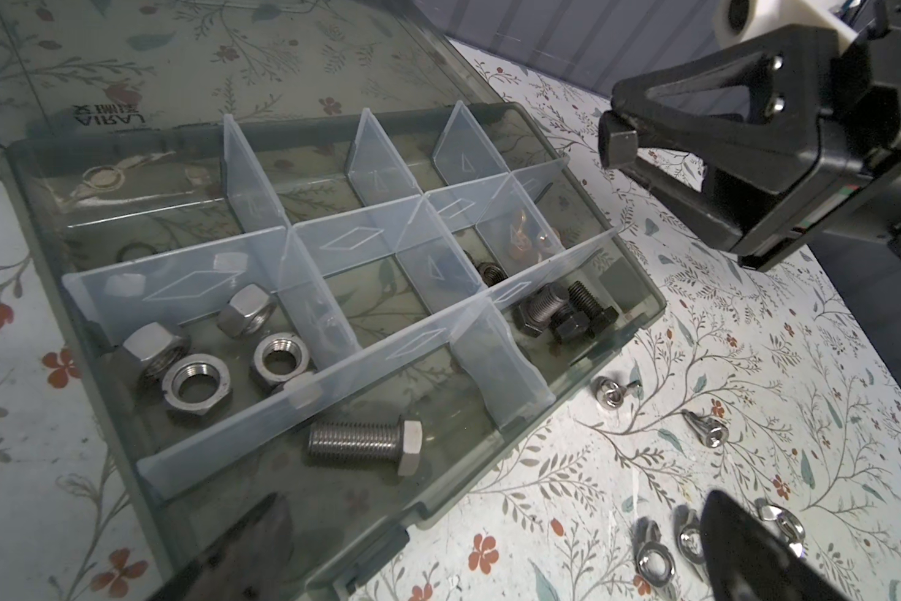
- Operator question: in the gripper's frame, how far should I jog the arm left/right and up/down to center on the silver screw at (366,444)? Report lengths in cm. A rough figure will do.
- The gripper should go 6 centimeters left and 6 centimeters down.
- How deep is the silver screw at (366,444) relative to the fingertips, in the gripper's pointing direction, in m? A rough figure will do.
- Around 0.07 meters to go.
